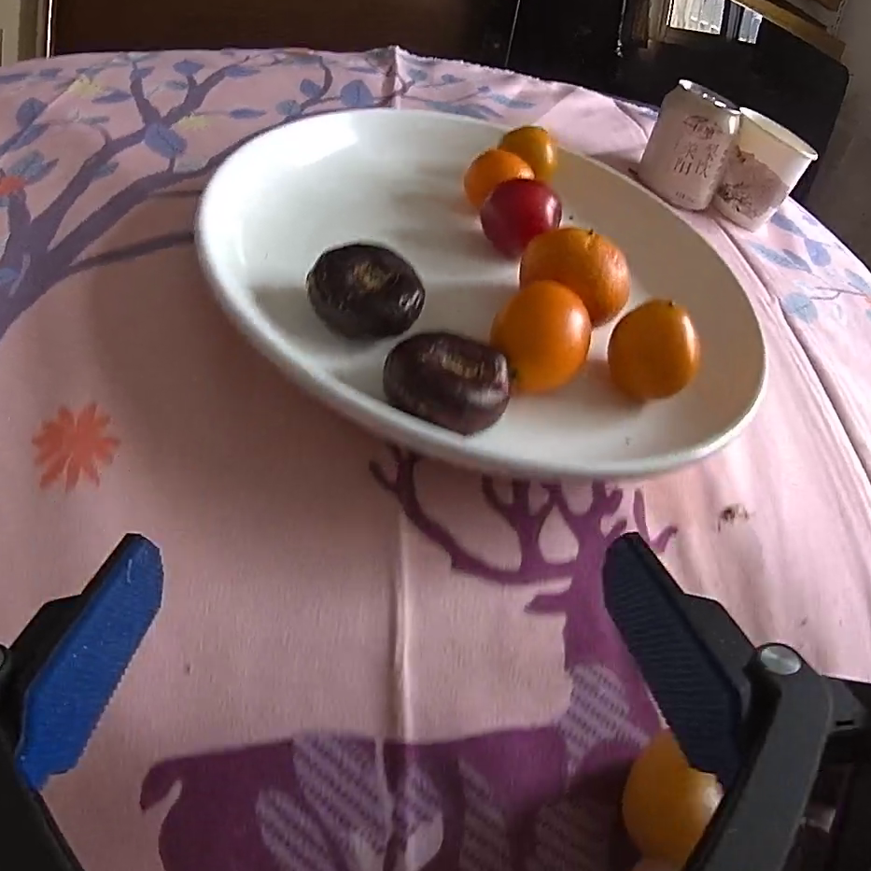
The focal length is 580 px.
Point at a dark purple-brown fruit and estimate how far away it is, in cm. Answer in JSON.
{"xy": [447, 380], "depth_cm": 17.5}
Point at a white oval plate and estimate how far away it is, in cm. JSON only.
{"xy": [323, 182], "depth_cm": 27.8}
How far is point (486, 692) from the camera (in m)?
0.14
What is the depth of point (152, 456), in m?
0.17
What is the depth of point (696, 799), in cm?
9.5
